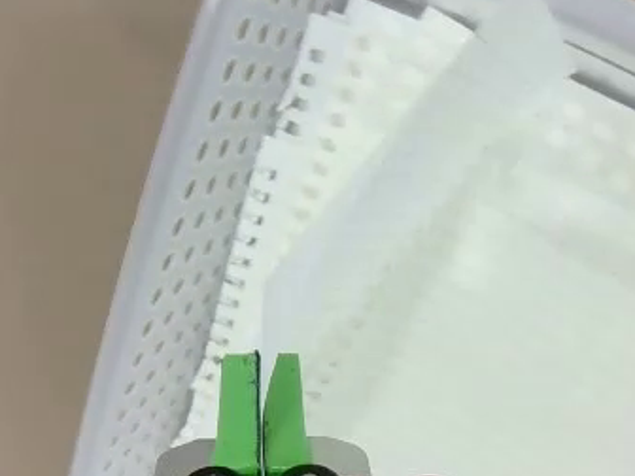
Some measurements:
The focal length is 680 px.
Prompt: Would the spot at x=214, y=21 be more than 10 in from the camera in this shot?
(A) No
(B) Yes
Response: (A)

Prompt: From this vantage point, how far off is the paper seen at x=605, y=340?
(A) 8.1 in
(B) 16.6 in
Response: (A)

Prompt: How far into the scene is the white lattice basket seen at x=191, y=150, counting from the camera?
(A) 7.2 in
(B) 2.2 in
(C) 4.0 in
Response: (A)

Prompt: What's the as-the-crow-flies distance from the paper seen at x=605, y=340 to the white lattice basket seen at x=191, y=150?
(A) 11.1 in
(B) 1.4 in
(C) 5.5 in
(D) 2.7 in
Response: (C)

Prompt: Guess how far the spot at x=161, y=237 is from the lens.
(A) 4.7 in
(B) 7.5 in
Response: (B)

